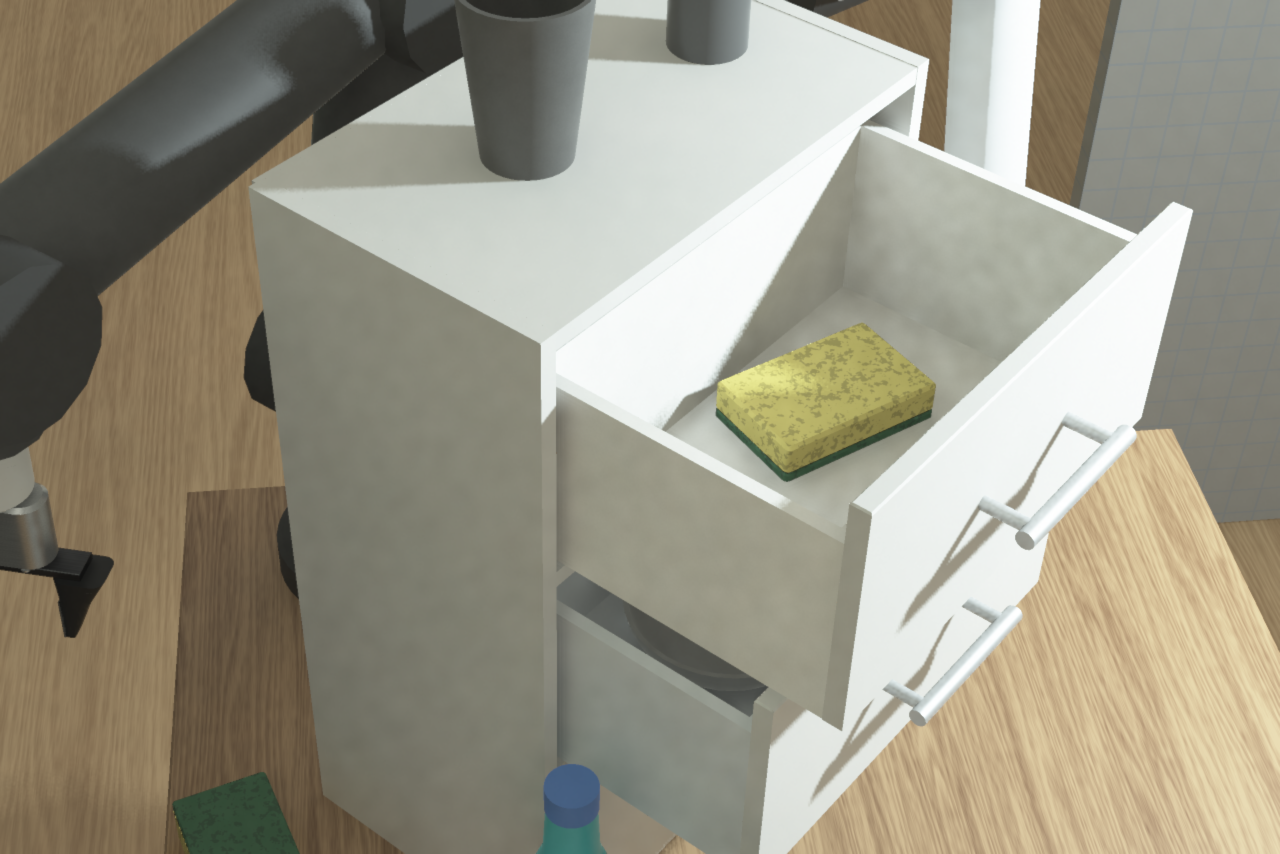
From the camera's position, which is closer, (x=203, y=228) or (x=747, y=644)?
(x=747, y=644)

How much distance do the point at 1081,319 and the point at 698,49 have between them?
27.7 centimetres

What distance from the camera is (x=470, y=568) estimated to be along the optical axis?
1089 millimetres

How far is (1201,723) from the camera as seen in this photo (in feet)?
4.678

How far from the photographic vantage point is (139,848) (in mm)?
2405

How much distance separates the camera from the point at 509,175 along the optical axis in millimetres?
1046

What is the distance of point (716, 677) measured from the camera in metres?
1.162

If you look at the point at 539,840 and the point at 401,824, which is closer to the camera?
the point at 539,840

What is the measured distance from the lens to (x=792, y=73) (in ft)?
3.716

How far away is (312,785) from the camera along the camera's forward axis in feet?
4.479

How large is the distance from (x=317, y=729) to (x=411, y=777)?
87 mm

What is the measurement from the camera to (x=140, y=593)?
2.718 meters

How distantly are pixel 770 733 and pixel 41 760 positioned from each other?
1706 mm

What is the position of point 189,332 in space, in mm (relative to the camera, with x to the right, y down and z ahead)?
(-697, -146, 3138)

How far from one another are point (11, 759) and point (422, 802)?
1398 mm

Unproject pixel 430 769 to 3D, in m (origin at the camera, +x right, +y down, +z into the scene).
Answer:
(-0.128, 0.209, 1.240)

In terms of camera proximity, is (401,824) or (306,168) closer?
(306,168)
